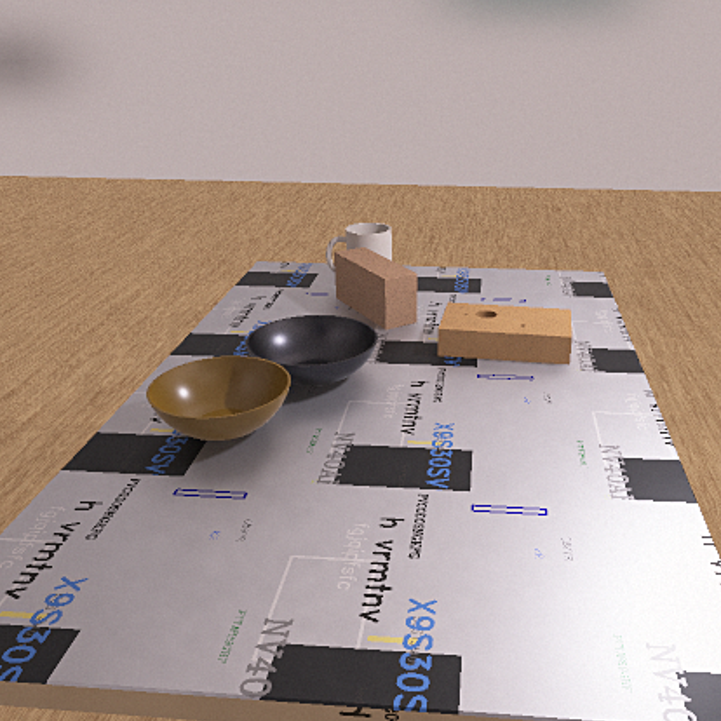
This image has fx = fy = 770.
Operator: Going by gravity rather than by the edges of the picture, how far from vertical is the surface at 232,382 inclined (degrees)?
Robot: 38
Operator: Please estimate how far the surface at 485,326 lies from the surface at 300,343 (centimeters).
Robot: 26.6
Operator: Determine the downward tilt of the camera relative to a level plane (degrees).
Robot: 24
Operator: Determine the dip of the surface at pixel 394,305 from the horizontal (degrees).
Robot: 90
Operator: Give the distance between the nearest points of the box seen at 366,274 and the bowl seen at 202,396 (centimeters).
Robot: 27.0
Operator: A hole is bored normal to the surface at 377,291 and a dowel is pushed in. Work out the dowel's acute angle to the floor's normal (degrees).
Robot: 90
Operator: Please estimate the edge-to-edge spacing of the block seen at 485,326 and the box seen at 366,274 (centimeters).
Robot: 5.1
